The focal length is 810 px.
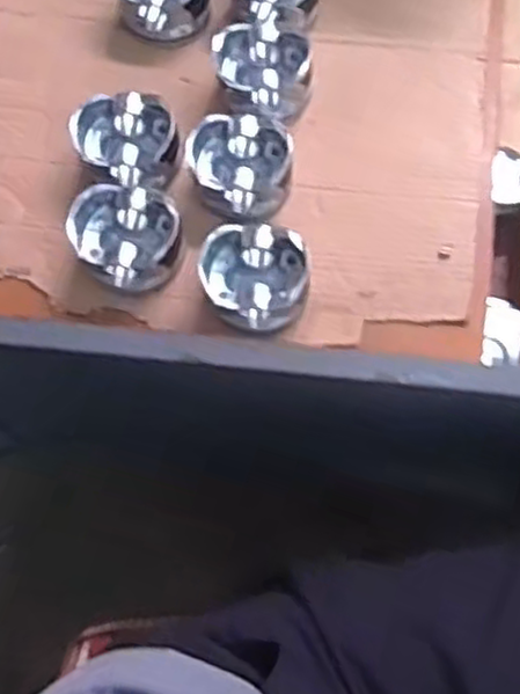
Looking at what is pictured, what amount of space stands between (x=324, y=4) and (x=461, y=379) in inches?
18.22

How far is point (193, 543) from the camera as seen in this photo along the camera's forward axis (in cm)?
118.2

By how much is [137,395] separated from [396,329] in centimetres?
56.9

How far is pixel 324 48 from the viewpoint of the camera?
0.765 metres

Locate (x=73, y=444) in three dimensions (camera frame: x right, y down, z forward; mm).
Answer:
(-248, 129, 1147)

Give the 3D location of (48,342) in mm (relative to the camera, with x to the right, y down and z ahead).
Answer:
(-129, -4, 521)

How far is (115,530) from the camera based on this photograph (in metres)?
1.171

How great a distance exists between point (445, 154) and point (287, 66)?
0.163m

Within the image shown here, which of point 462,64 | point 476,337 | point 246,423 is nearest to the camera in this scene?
point 476,337

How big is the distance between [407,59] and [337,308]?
10.50 inches

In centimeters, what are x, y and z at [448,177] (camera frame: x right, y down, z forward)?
(17.0, -15.2, 70.8)

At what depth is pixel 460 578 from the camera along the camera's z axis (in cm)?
54.1

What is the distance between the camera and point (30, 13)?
0.782 meters

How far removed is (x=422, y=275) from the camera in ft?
2.214

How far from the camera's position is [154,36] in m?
0.759

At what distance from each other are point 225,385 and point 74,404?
0.202 m

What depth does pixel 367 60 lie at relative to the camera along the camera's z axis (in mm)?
760

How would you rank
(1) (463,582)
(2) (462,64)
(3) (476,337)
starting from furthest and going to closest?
(2) (462,64) > (3) (476,337) > (1) (463,582)

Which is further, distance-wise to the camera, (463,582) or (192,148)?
(192,148)

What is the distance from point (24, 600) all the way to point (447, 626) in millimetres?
773

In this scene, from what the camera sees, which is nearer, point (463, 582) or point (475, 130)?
point (463, 582)

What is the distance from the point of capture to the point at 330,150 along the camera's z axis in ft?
2.416

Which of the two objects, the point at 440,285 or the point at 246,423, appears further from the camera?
the point at 246,423
